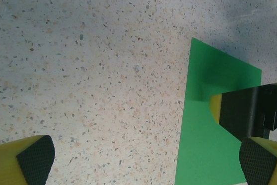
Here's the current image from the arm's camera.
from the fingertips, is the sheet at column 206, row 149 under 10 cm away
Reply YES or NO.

NO.

